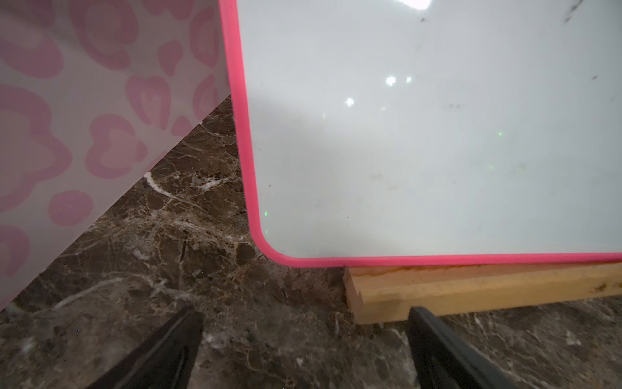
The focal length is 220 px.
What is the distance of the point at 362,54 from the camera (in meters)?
0.076

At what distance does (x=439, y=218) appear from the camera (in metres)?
0.109

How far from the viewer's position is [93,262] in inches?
6.51

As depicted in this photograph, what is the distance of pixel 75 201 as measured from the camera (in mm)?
210

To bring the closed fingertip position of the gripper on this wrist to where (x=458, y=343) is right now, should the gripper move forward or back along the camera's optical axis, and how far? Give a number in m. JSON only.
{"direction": "back", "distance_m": 0.023}

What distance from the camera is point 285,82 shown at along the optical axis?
0.080m

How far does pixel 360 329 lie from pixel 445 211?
9.3 cm

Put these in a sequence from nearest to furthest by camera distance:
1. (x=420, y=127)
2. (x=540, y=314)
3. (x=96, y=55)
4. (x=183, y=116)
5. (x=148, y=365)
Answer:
(x=148, y=365)
(x=420, y=127)
(x=540, y=314)
(x=96, y=55)
(x=183, y=116)

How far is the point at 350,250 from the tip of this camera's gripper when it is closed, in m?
0.039

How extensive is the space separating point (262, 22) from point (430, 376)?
0.132m

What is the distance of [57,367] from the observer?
0.426 feet

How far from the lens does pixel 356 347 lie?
0.464 feet

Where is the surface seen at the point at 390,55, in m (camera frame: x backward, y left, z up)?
(-0.077, -0.031, 0.046)

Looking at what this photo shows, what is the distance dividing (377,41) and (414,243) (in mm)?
90

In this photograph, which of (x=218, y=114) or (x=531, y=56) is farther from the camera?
(x=218, y=114)

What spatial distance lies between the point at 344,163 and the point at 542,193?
0.317 feet

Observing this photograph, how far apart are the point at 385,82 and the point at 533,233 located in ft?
0.365

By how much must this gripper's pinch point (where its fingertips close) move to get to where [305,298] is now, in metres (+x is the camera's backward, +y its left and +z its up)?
(-0.061, -0.001, -0.020)

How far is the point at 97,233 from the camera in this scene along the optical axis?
0.585ft

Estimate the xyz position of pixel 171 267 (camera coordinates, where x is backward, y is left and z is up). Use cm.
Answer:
(-16.5, 10.1, -5.2)

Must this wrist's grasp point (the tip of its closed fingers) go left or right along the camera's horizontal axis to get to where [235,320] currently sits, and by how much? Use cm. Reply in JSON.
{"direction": "left", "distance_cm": 4.6}

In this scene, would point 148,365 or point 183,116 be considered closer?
point 148,365

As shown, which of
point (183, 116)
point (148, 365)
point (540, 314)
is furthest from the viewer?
point (183, 116)

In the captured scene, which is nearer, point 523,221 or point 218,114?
point 523,221

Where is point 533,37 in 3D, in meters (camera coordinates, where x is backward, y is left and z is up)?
(-0.075, -0.079, 0.051)

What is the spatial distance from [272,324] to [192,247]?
0.085 m

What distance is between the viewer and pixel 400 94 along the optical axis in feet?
0.271
